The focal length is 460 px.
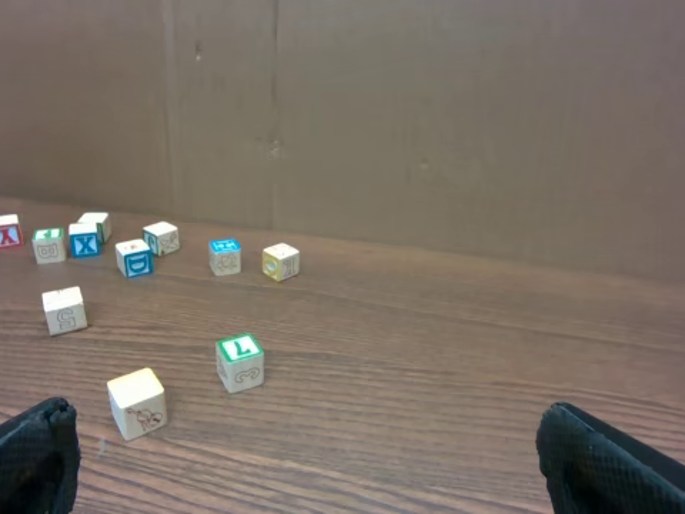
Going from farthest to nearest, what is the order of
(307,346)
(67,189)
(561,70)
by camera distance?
(67,189), (561,70), (307,346)

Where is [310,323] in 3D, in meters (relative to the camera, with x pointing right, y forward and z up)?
(-0.032, 0.449, -0.064)

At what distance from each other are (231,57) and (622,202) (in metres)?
0.503

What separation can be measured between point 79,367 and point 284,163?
1.144ft

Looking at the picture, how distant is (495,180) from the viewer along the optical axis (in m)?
0.577

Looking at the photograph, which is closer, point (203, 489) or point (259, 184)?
point (203, 489)

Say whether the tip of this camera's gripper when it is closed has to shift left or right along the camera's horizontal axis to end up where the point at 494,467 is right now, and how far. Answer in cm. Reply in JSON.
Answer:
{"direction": "right", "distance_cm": 10.7}

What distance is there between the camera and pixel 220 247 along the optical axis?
1.670 ft

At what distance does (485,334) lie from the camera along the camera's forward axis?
1.505ft

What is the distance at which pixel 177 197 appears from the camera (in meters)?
0.648

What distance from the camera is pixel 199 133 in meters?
0.603

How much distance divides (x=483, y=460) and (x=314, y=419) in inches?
4.72

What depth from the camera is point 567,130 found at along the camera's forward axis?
1.782 ft

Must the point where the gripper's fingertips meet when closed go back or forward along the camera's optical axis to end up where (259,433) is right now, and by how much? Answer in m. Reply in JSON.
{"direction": "forward", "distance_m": 0.229}

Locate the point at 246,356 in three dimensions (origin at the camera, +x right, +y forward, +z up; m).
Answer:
(-0.073, 0.349, -0.075)

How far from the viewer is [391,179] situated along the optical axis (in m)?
0.593

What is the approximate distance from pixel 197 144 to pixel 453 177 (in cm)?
33.6

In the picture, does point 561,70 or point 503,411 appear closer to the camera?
point 503,411

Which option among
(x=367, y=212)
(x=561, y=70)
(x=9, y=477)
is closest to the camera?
(x=9, y=477)

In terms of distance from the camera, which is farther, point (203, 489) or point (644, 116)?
point (644, 116)

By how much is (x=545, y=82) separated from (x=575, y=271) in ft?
0.786

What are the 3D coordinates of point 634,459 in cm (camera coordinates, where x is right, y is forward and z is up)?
(4.4, 7.2, -3.0)

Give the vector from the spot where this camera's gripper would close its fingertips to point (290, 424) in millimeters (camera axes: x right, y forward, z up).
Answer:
(-33, 238, -87)

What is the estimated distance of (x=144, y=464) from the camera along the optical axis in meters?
0.290

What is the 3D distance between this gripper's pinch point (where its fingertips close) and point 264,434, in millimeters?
250

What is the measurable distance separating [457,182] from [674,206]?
253 mm

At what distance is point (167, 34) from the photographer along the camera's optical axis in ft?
1.820
